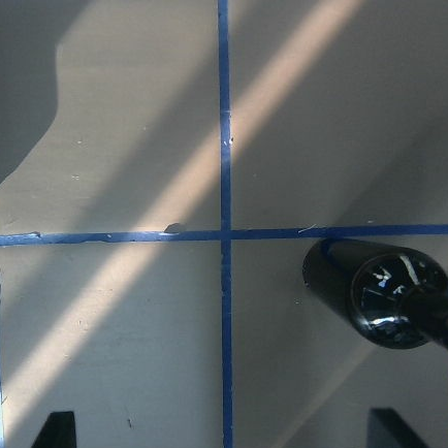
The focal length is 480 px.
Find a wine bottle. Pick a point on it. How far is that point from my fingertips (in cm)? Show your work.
Where the fingertips would meet: pixel (218, 420), depth ≈ 16.0 cm
Wine bottle: pixel (390, 289), depth ≈ 31.8 cm
Forward = object depth − fingertip depth = 31.8 − 16.0 = 15.8 cm
Right of the fingertips ≈ 12.6 cm
Down from the fingertips ≈ -3.0 cm
Straight-line distance = √(forward² + right² + down²) = √(15.8² + 12.6² + (-3.0)²) = 20.4 cm
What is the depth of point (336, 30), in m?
0.463
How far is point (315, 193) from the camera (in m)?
0.478
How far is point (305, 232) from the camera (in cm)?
48.2
